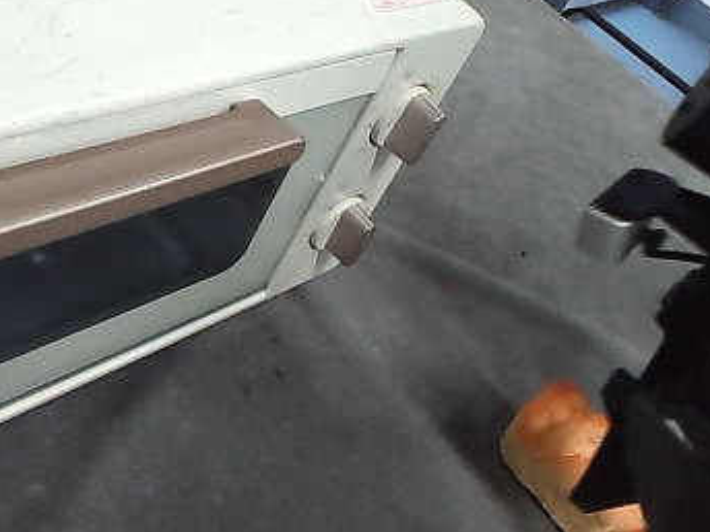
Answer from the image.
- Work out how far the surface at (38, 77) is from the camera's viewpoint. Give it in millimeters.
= 273
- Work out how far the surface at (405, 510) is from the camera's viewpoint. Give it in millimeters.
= 487
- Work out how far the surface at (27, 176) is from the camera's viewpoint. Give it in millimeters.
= 264
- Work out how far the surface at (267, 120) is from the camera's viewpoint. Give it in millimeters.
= 328
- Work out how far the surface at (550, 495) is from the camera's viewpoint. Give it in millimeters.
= 510
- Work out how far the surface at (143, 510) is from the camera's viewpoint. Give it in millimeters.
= 423
